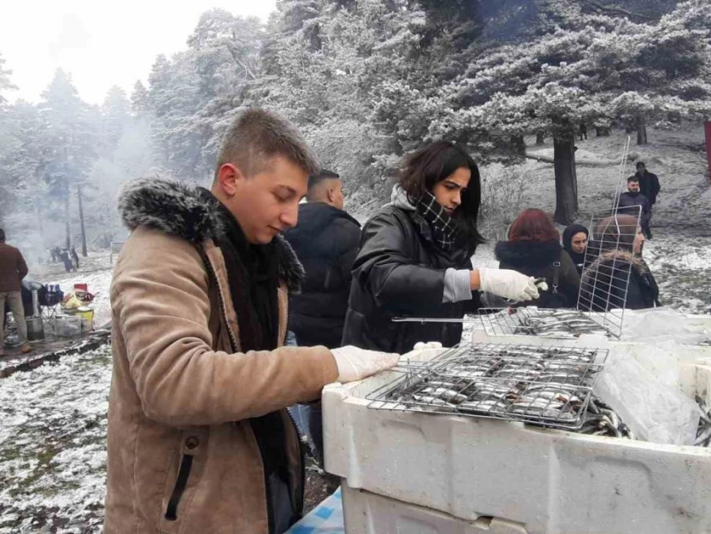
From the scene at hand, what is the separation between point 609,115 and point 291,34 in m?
13.8

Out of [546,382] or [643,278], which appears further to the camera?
[643,278]

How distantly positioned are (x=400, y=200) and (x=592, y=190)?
1108 centimetres

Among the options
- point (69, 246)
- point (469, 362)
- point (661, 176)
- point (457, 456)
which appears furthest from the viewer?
point (69, 246)

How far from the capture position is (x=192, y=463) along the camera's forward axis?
4.28 feet

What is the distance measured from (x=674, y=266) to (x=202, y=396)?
10915mm

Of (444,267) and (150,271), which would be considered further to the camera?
(444,267)

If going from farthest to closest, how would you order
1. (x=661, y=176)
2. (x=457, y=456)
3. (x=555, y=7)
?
1. (x=661, y=176)
2. (x=555, y=7)
3. (x=457, y=456)

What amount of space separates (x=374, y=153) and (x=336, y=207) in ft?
28.1

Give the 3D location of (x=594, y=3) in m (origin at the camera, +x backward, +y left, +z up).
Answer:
(-10.98, -4.88, 5.37)

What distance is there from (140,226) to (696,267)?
11.0 m

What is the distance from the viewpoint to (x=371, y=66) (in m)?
11.9

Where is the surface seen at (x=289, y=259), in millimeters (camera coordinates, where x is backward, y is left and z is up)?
(-1760, 204, 24)

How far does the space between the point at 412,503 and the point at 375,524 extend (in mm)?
137

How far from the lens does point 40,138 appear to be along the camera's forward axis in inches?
886

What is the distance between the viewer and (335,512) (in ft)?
5.91

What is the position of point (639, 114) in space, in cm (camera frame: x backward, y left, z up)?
(-933, -496, 267)

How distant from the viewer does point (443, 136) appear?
1013cm

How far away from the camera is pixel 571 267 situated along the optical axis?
171 inches

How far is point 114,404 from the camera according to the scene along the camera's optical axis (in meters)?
1.41

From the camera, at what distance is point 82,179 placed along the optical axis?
23.6 meters

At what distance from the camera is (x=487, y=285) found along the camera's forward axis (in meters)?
2.27

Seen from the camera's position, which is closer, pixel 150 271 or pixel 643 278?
pixel 150 271
